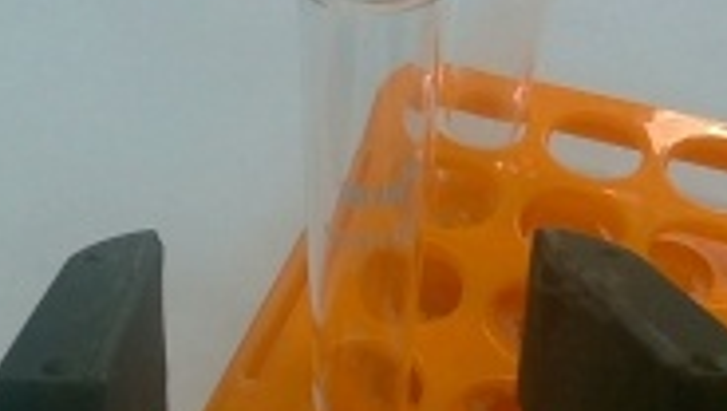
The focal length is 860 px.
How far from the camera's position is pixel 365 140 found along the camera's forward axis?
0.311ft

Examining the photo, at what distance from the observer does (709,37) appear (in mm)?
283

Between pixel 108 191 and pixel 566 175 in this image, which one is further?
pixel 108 191

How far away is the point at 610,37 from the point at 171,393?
179mm

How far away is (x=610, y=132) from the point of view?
0.174m

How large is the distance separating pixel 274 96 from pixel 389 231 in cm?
15.9

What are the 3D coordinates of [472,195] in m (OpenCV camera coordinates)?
(0.020, -0.001, 0.163)

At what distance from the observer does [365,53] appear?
8.8 cm

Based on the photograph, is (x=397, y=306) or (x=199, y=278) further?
(x=199, y=278)

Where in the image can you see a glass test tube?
[369, 171]

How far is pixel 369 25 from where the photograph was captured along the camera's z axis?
0.086 m

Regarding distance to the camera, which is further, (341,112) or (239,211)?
(239,211)

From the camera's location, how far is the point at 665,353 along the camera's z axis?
76 millimetres

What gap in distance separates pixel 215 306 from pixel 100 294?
0.114 meters

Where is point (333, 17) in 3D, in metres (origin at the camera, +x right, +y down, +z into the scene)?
(-0.003, -0.018, 0.086)

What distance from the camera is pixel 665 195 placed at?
0.162 meters

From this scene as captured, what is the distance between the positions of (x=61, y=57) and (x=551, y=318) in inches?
8.41

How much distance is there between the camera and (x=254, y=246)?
21.4 centimetres
